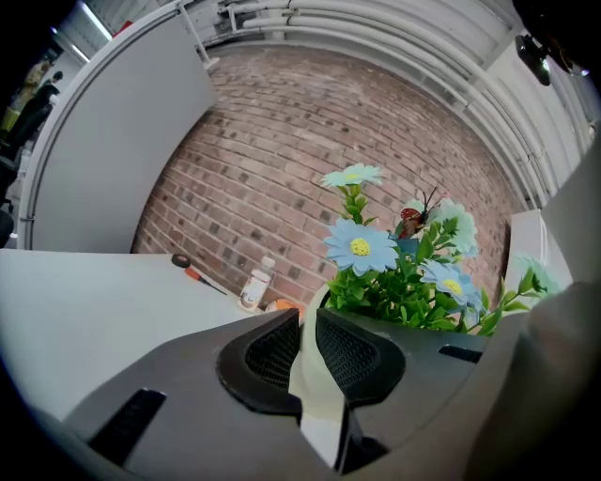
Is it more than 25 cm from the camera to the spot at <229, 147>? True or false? true
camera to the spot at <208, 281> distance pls 43.8 cm
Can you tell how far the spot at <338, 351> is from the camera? 6.8 cm
